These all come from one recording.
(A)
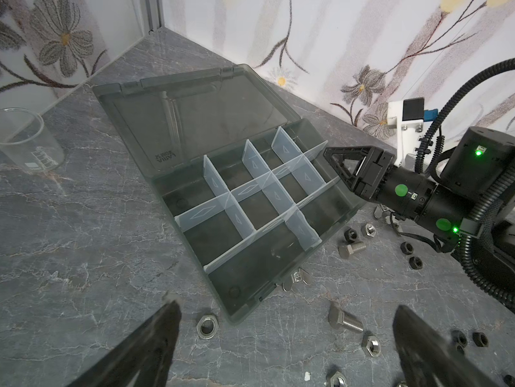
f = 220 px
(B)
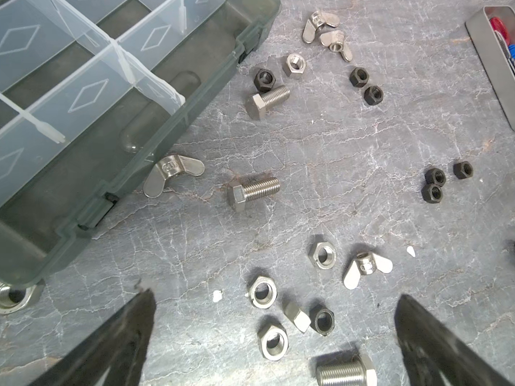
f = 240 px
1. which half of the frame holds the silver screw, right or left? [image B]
Right
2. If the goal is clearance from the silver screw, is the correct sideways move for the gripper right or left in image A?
Left
